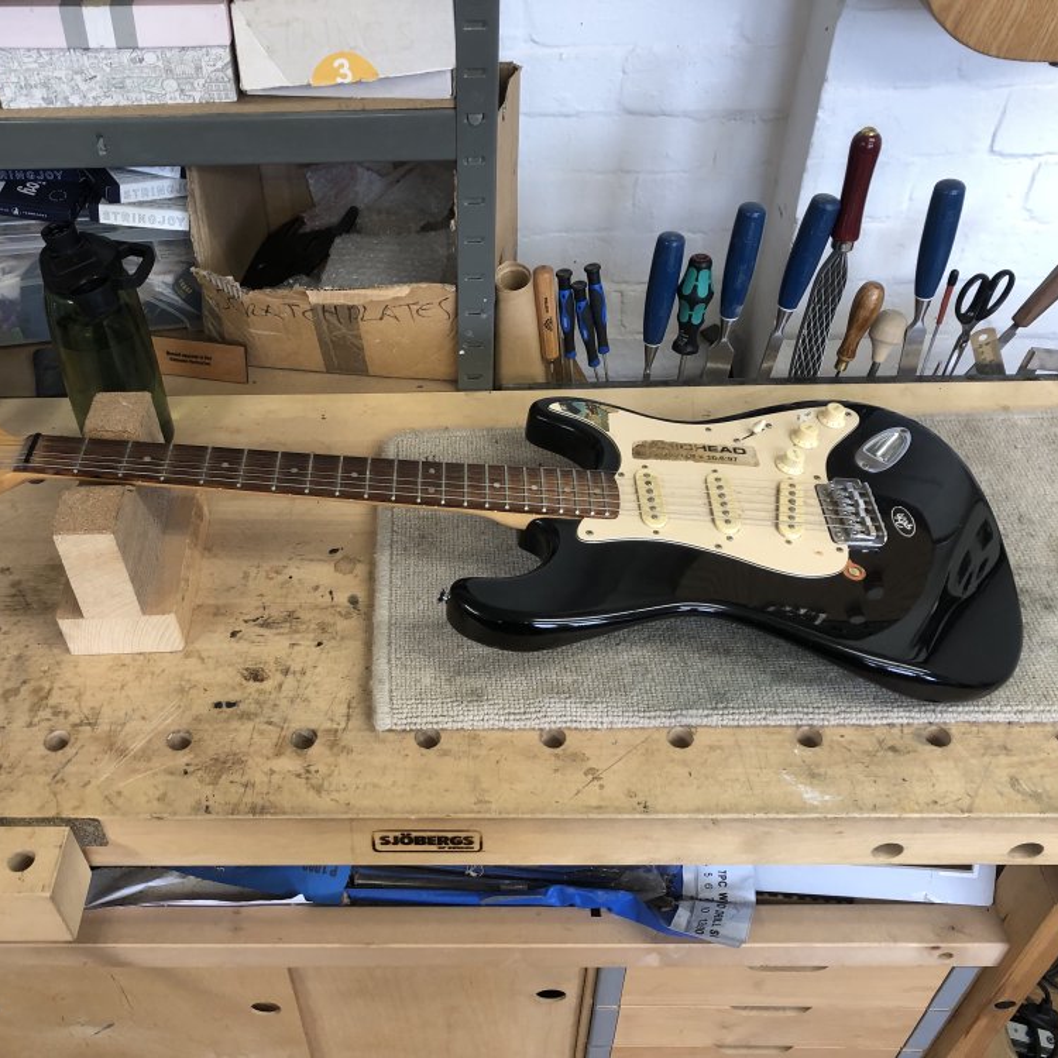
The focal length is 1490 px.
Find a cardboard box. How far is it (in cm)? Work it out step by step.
Location: (327, 315)
Opposite edges: (198, 278), (514, 256)
Apparent size = sqrt((514 - 198)^2 + (278 - 256)^2) = 317 px
True size ≈ 31.9 cm
Depth = focal length * true size / apparent size = 1490 * 31.9 / 317 = 149.9 cm
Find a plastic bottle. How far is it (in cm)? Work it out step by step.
Location: (100, 319)
Opposite edges: (69, 223), (165, 438)
Apparent size = sqrt((165 - 69)^2 + (438 - 223)^2) = 235 px
True size ≈ 21.3 cm
Depth = focal length * true size / apparent size = 1490 * 21.3 / 235 = 135.1 cm
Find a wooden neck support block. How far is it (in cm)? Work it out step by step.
Location: (127, 549)
Opposite edges: (122, 653), (127, 394)
Apparent size = sqrt((127 - 122)^2 + (653 - 394)^2) = 259 px
True size ≈ 21.6 cm
Depth = focal length * true size / apparent size = 1490 * 21.6 / 259 = 124.3 cm
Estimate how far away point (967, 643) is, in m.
1.184
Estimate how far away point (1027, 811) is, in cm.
113.7
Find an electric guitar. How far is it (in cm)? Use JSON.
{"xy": [614, 524], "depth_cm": 125.5}
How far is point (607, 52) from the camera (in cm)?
162.0
